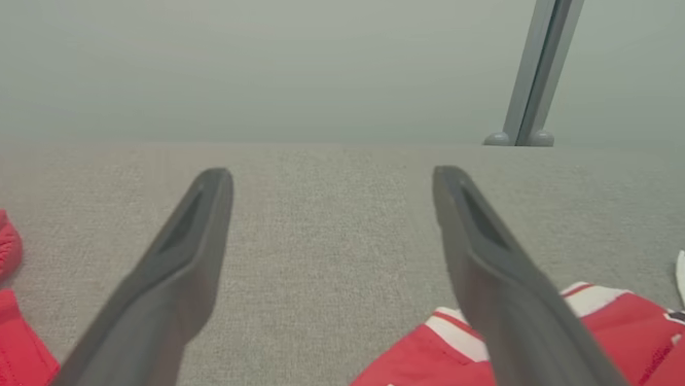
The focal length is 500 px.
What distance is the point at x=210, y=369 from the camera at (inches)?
9.5 inches.

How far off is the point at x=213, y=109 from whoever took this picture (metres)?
0.691 metres.

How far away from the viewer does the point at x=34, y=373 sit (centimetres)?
23.1 centimetres.

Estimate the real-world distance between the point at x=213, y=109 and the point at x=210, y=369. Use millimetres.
504 millimetres.

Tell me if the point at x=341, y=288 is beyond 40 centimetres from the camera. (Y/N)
N.

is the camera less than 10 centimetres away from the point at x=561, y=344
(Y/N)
Y.

